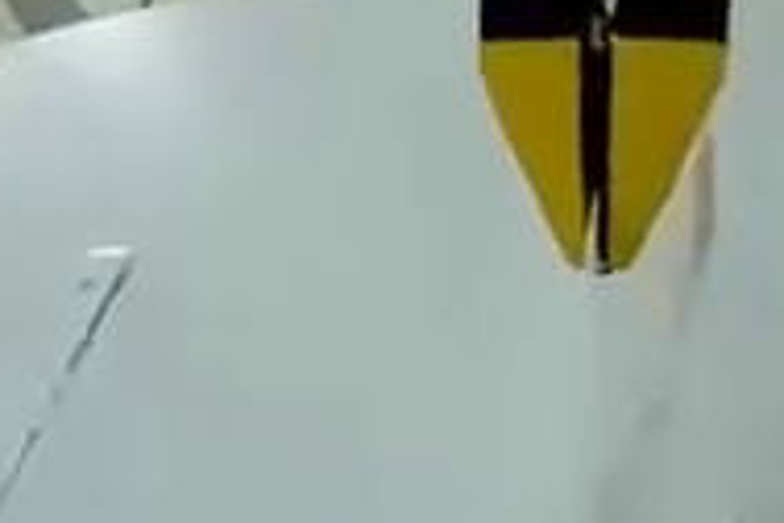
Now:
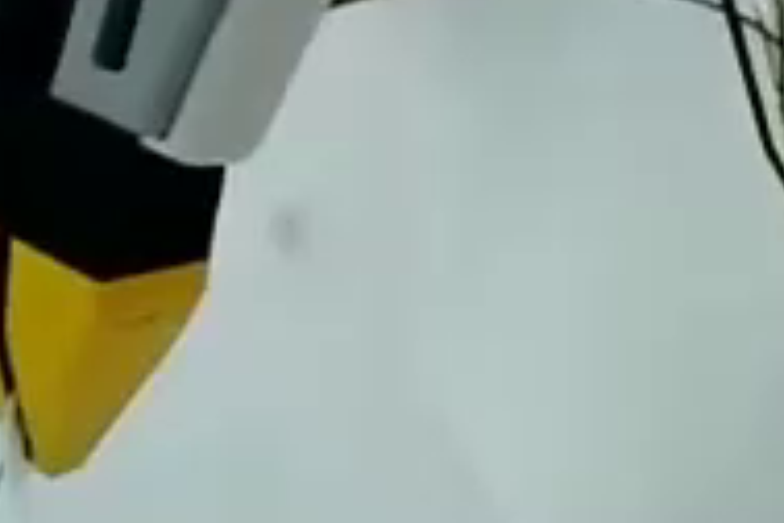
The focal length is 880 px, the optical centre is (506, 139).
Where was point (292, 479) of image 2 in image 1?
[385, 373]
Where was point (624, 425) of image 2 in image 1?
[715, 344]
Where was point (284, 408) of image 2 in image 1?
[381, 307]
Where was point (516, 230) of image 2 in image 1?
hidden
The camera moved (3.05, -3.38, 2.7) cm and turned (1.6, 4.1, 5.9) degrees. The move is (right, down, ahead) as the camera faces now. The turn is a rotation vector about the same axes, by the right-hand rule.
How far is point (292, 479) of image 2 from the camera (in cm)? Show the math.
In image 1: (385, 373)
Lens distortion: too large to triangulate
Depth by eye ~ 46.7 cm
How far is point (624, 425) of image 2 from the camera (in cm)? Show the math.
In image 1: (715, 344)
Lens distortion: too large to triangulate
Depth by eye ~ 43.0 cm
